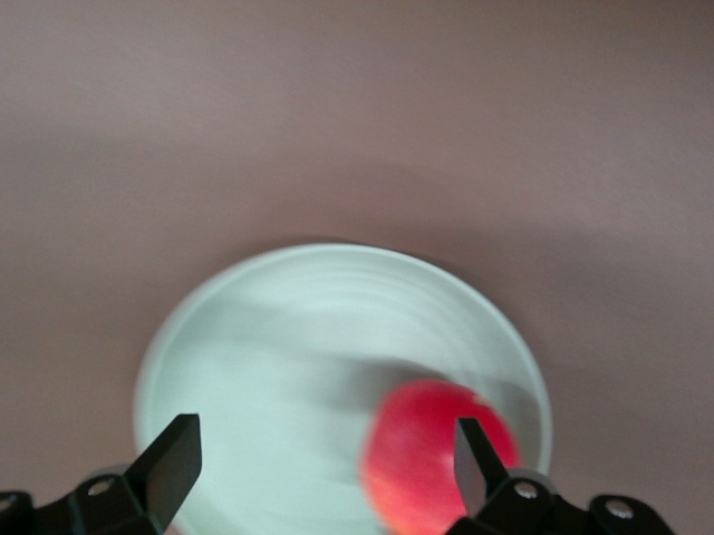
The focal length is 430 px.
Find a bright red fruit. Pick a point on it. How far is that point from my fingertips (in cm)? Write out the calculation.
Where the fingertips would meet: pixel (331, 426), depth ≈ 16.4 cm
Bright red fruit: pixel (407, 461), depth ≈ 20.5 cm
Forward = object depth − fingertip depth = 20.5 − 16.4 = 4.1 cm
Right of the fingertips ≈ 3.4 cm
Down from the fingertips ≈ 3.2 cm
Total distance = √(forward² + right² + down²) = √(4.1² + 3.4² + 3.2²) = 6.2 cm
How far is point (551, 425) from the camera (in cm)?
26.0
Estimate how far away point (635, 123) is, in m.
0.220
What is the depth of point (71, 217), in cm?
24.6
